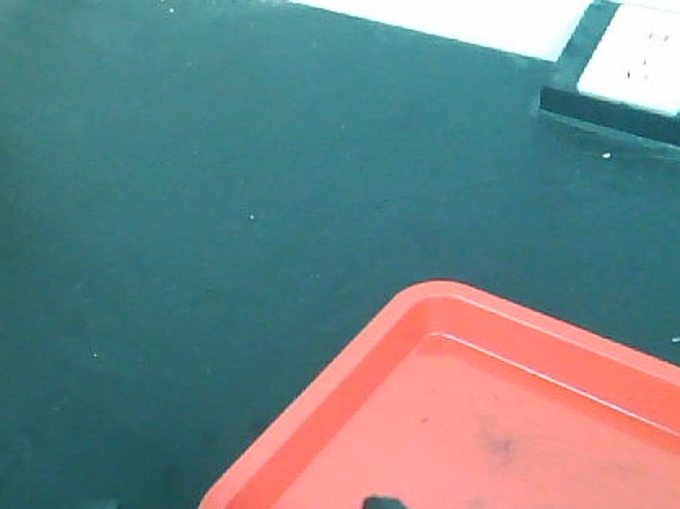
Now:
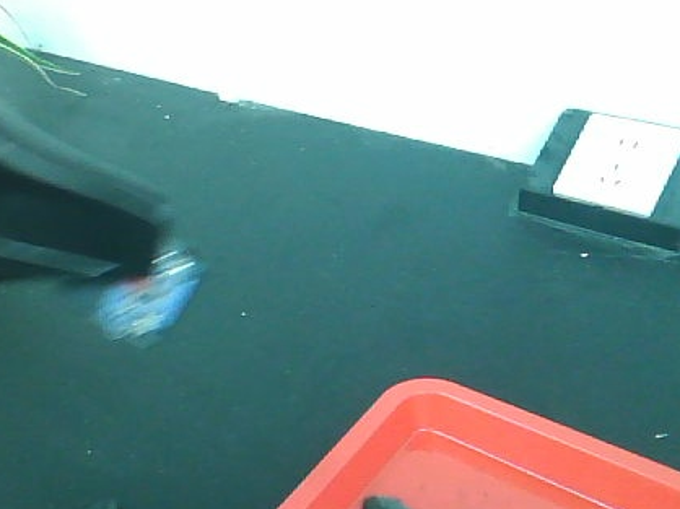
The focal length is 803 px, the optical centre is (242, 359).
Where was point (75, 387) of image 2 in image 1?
[80, 291]
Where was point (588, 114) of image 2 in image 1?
[617, 6]
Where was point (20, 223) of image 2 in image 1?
moved
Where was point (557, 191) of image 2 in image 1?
[581, 88]
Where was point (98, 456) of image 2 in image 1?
[104, 359]
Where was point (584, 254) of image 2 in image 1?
[607, 155]
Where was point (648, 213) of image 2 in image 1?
[675, 112]
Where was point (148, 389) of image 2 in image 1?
[154, 293]
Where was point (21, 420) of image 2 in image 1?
[26, 323]
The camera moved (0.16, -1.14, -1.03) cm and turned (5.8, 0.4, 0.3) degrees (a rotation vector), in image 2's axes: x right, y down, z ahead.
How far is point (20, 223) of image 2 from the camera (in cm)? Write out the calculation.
Same point in image 1: it moved, so can't triangulate
Depth ≈ 23.1 cm
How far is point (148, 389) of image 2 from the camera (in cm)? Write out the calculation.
Same point in image 1: (154, 293)
Lens distortion: small
Without the rotation = (154, 293) rotated by (-5.8, -0.4, -0.3) degrees = (148, 375)
Disparity in y = 375 - 389 = -14 px
Pixels from centre = 375 - 359 = 16 px
Depth = (focal length × move down - pixels from centre × move ahead) / disparity = (803 × (-1.14) - 16 × (-1.03)) / (-14) = (-915.42 - (-16.48)) / (-14) = -898.94 / (-14) = 64.2 cm
